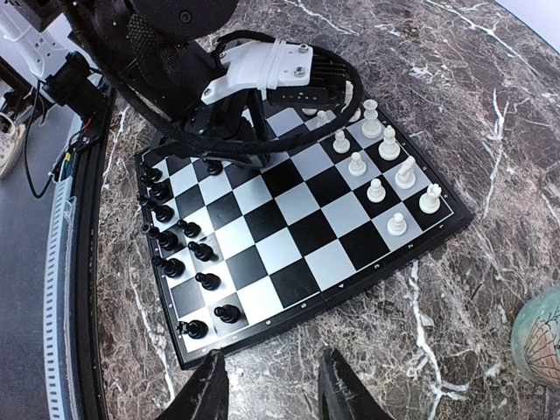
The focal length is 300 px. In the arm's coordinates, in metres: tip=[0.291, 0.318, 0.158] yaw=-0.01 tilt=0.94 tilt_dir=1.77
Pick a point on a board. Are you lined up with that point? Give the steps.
Board: pixel (294, 231)
Where the gripper would land, going straight down: (325, 353)
Offset right in the picture ≈ -0.019 m
Offset up in the picture ≈ 0.103 m
Picture right, in the arm's axes = (cos(yaw), sin(yaw)) = (cos(-0.01), sin(-0.01)) = (1.000, -0.010)
Picture up, in the arm's axes = (-sin(yaw), cos(yaw)) = (0.010, 1.000)
Move = offset right · picture right + offset up · picture up = -0.019 · (1.000, -0.010) + 0.103 · (0.010, 1.000) = (-0.018, 0.103) m
Target = tip + move = (0.291, 0.318) + (-0.018, 0.103) = (0.273, 0.421) m
Length of the move = √((-0.018)² + 0.103²) = 0.105 m
Lined up (within 0.02 m)? 0.105 ≥ 0.02, so no
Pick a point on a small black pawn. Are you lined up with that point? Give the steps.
Small black pawn: pixel (226, 312)
Where the gripper would land, going straight down: (325, 353)
Offset right in the picture ≈ -0.074 m
Offset up in the picture ≈ 0.034 m
Picture right, in the arm's axes = (cos(yaw), sin(yaw)) = (cos(-0.01), sin(-0.01)) = (1.000, -0.010)
Picture up, in the arm's axes = (-sin(yaw), cos(yaw)) = (0.010, 1.000)
Move = offset right · picture right + offset up · picture up = -0.074 · (1.000, -0.010) + 0.034 · (0.010, 1.000) = (-0.074, 0.035) m
Target = tip + move = (0.291, 0.318) + (-0.074, 0.035) = (0.217, 0.353) m
Length of the move = √((-0.074)² + 0.035²) = 0.082 m
Lined up (within 0.02 m)? 0.082 ≥ 0.02, so no
